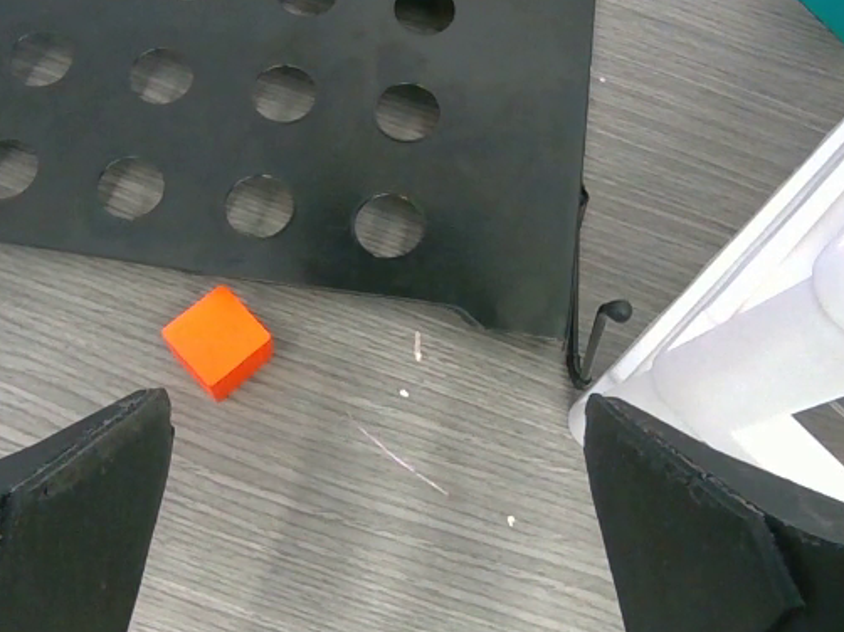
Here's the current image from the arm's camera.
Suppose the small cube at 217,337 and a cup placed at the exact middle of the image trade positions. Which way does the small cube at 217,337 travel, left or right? right
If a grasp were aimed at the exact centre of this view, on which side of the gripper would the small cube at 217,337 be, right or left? left
